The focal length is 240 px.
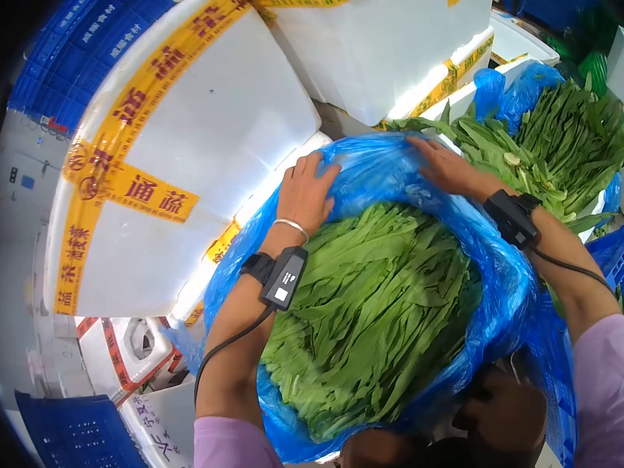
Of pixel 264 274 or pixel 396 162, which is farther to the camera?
pixel 396 162

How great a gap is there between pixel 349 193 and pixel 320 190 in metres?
0.077

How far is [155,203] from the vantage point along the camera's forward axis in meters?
0.310

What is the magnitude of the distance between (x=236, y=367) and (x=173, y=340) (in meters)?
0.363

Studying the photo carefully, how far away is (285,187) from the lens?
1.202 feet

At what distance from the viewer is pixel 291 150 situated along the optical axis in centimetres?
45.0

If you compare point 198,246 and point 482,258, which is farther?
point 198,246

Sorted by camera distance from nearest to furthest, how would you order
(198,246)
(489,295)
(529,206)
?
(529,206) → (489,295) → (198,246)

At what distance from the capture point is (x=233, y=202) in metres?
0.442

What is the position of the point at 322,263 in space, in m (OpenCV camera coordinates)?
(0.018, 0.051, 0.418)

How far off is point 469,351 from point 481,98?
57.6 cm

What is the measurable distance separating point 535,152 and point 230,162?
0.725 m

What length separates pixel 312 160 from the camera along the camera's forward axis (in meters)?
0.359

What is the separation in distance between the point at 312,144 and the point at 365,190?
0.150m

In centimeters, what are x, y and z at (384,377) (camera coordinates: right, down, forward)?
(11.8, 24.2, 34.0)

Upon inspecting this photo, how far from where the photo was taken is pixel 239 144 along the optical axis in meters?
0.344

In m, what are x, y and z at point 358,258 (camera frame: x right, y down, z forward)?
(0.078, 0.041, 0.393)

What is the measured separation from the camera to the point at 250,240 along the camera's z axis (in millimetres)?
407

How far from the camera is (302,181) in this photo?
35.4 centimetres

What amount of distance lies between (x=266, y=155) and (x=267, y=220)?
118 millimetres

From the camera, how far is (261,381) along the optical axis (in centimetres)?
46.0

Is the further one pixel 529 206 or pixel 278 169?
pixel 278 169

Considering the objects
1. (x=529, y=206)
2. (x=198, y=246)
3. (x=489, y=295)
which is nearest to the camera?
(x=529, y=206)
